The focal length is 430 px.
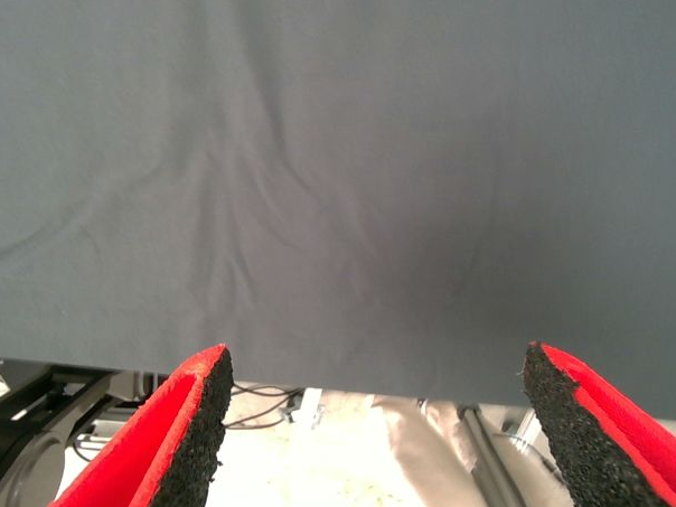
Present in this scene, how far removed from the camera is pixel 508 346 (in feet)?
0.92

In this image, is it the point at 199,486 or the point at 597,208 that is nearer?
the point at 199,486

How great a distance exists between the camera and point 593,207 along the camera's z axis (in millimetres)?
251

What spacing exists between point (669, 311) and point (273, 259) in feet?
0.84

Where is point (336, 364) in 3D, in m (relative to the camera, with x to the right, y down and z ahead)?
(-0.001, 0.073, 0.283)

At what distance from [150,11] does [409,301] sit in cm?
21.0

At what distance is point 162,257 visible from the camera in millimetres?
254

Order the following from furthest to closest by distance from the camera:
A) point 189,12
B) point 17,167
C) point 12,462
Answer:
point 12,462
point 17,167
point 189,12

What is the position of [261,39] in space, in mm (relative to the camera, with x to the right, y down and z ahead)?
(-39, -108, 218)

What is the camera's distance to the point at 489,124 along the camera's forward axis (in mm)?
235

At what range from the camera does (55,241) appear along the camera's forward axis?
24.8 centimetres

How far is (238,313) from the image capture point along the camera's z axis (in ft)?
0.88

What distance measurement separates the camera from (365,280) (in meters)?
0.26

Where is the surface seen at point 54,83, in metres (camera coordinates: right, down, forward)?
(-0.145, -0.087, 0.220)

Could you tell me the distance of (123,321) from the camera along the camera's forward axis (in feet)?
0.88

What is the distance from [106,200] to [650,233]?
32.0 centimetres

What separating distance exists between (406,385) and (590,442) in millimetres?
224

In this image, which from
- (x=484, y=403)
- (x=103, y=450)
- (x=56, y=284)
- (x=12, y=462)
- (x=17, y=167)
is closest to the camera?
(x=103, y=450)

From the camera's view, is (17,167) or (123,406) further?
(123,406)

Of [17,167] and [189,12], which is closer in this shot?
[189,12]

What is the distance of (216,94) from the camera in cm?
22.5

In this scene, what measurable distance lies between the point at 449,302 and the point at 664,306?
0.14 m

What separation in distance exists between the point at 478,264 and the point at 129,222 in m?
0.21
